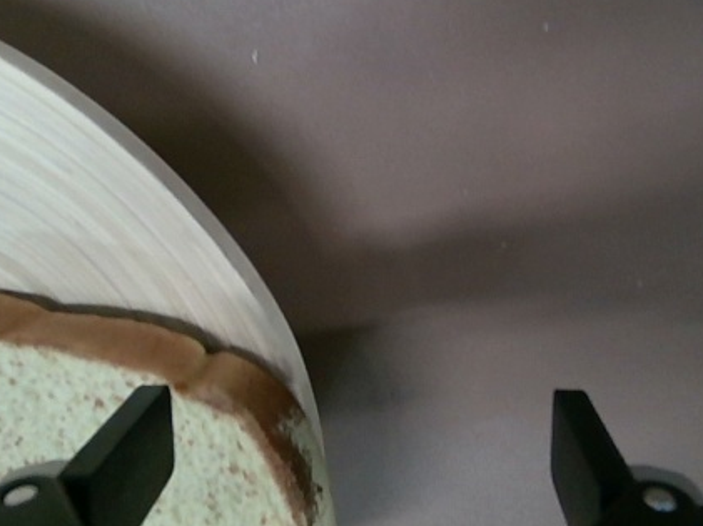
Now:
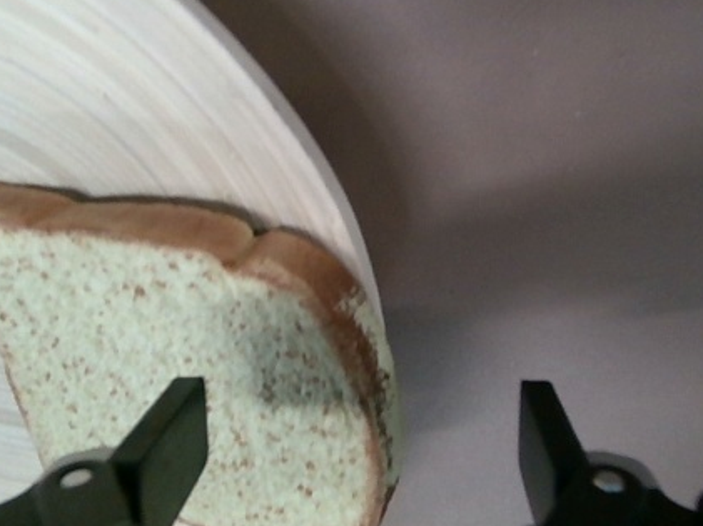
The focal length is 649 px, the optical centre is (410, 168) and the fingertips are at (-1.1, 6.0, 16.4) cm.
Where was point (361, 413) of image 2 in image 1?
[294, 525]
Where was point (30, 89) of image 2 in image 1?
[9, 210]
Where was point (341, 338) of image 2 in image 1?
[277, 458]
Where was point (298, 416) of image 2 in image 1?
[238, 524]
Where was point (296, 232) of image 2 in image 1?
[243, 354]
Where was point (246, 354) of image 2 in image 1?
[193, 466]
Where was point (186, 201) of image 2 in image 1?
[146, 315]
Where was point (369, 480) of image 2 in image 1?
out of view
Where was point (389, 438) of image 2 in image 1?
out of view
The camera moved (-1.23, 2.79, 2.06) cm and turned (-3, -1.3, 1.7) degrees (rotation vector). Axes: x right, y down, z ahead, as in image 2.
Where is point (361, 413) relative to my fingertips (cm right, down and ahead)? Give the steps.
Same point in image 1: (294, 525)
Lens distortion: small
Without the rotation = (294, 525) rotated by (3, 1.3, -1.7) degrees = (322, 484)
Shift in y = 484 - 413 = 71 px
Pixels from centre = 484 - 168 = 316 px
Depth = (focal length * move down - pixels from centre * move ahead) / shift = (649 * 2.79 - 316 * 2.06) / 71 = (1810.71 - 650.96) / 71 = 1159.75 / 71 = 16.3 cm
Right of the camera = (x - centre x) * depth / focal length = (361 - 410) * 16.3 / 649 = -1.2 cm
Down from the camera = (y - centre y) * depth / focal length = (413 - 168) * 16.3 / 649 = 6.2 cm
Offset = (right, down, depth) - fingertips = (-1.2, 6.2, 16.3) - (-1.1, 6.0, 16.4) = (-0.1, 0.2, -0.1) cm
Between the fingers? yes
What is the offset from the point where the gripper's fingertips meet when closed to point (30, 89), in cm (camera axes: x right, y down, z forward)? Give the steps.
Same point in image 1: (9, 210)
Lens distortion: small
Without the rotation = (9, 210) rotated by (3, 1.3, -1.7) degrees = (31, 187)
Shift in y = 187 - 89 = 98 px
Pixels from centre = 187 - 168 = 19 px
Depth = (focal length * move down - pixels from centre * move ahead) / shift = (649 * 2.79 - 19 * 2.06) / 98 = (1810.71 - 39.14) / 98 = 1771.57 / 98 = 18.1 cm
Right of the camera = (x - centre x) * depth / focal length = (30 - 410) * 18.1 / 649 = -10.6 cm
Down from the camera = (y - centre y) * depth / focal length = (89 - 168) * 18.1 / 649 = -2.2 cm
Offset = (right, down, depth) - fingertips = (-10.6, -2.2, 18.1) - (-1.1, 6.0, 16.4) = (-9.5, -8.2, 1.7) cm
Between the fingers? no
